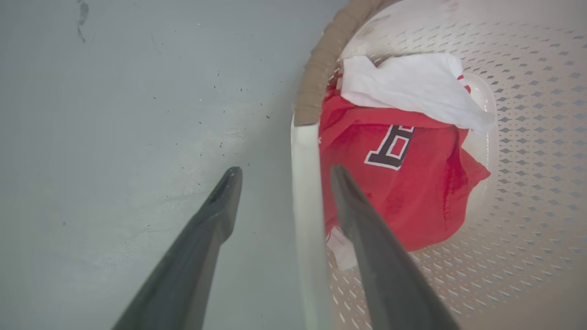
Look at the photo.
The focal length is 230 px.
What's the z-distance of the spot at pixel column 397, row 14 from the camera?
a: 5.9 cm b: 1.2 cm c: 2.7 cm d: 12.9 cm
d
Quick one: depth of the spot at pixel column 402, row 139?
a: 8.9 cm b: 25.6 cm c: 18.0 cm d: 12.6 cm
c
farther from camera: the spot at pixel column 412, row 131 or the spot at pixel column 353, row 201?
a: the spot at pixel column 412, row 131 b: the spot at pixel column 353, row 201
a
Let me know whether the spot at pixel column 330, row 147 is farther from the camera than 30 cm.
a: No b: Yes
a
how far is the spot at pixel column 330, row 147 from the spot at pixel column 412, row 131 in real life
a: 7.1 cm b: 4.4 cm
a
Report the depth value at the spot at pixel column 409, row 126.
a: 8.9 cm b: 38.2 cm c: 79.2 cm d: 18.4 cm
d
